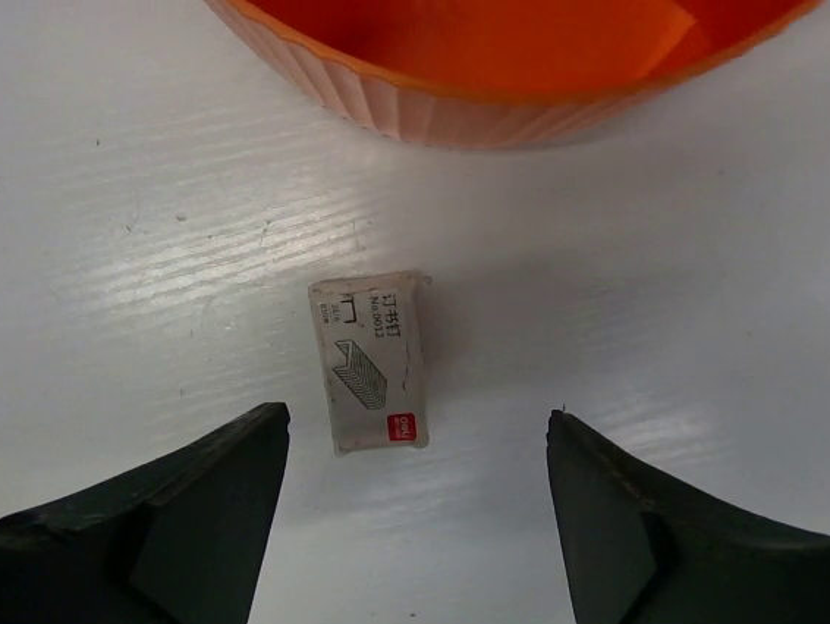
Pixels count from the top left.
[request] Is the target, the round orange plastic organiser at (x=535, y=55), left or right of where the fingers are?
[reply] I'm going with right.
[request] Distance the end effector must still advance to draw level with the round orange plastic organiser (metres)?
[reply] 0.095m more.
